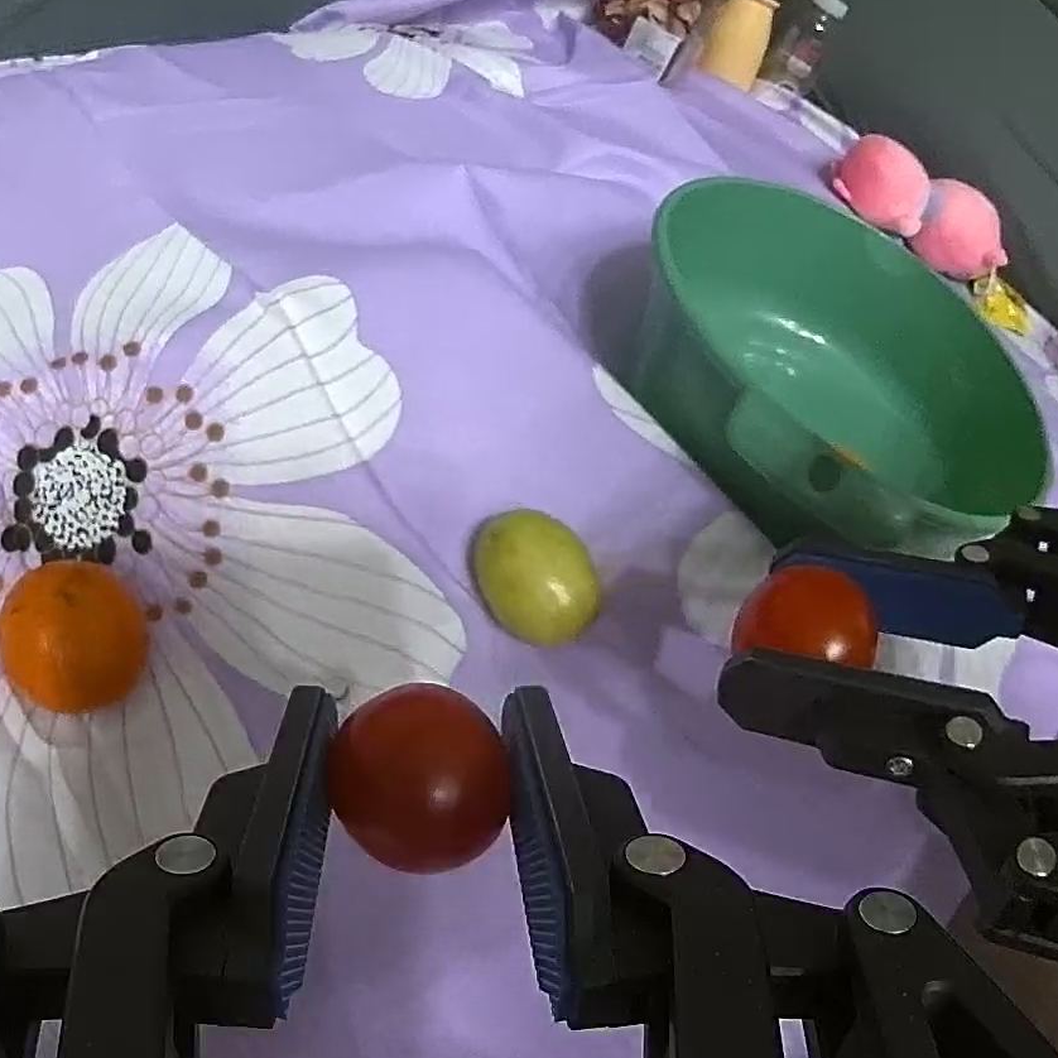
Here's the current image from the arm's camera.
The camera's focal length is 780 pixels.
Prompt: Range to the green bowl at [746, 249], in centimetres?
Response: Roughly 34.5 centimetres from the viewpoint.

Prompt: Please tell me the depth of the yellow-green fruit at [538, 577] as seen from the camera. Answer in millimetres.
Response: It's 226 millimetres away.

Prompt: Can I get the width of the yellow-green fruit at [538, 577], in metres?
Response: I'd say 0.036 metres.

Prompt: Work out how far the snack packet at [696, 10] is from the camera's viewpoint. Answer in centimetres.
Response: It's roughly 54.9 centimetres from the lens.

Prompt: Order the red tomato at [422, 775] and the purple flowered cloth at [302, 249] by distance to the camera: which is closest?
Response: The red tomato is nearer the lens.

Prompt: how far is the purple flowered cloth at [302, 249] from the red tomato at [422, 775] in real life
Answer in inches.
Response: About 10.3 inches, straight-line.

